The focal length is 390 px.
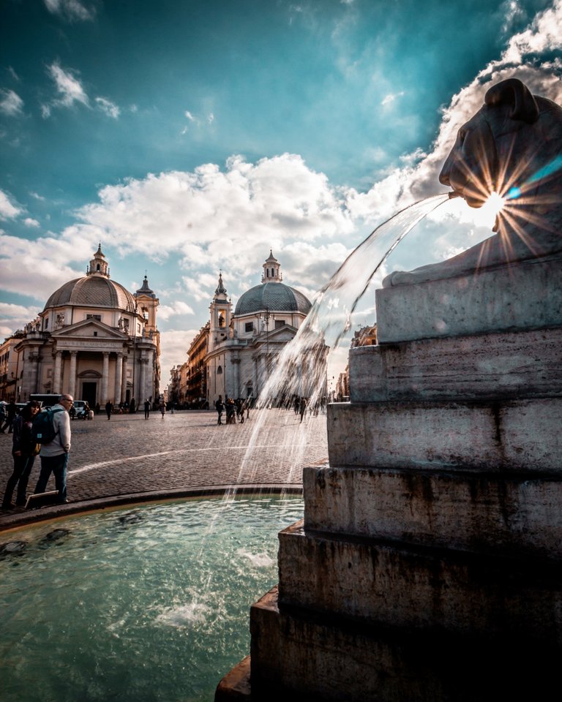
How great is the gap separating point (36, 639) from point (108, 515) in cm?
304

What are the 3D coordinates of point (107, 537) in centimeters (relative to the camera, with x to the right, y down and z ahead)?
(-213, 228, 478)

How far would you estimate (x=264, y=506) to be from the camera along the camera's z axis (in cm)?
602

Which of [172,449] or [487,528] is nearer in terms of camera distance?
[487,528]

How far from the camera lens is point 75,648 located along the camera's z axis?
2654mm

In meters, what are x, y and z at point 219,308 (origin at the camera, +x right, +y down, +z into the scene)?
(-11.93, -8.26, 75.38)

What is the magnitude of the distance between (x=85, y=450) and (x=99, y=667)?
1181cm

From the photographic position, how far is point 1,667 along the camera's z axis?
2506 mm

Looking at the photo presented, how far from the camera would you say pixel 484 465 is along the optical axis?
194 cm

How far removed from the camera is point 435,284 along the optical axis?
239 centimetres

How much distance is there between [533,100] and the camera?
240 cm

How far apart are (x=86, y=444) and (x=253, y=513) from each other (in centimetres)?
1121

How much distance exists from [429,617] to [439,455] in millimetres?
732

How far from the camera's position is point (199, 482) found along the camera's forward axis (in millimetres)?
7469

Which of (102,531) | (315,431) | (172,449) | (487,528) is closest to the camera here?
(487,528)

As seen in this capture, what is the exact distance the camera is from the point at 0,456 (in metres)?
11.5

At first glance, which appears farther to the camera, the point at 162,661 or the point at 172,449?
the point at 172,449

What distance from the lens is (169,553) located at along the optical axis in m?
4.22

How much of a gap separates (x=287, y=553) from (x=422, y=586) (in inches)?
27.2

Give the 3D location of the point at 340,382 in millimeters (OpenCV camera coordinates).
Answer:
(5907, 3080, 38688)

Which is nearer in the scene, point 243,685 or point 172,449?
point 243,685

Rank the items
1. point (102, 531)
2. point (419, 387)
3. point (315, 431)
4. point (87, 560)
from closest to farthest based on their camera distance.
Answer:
point (419, 387), point (87, 560), point (102, 531), point (315, 431)

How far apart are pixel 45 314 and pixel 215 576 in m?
70.0
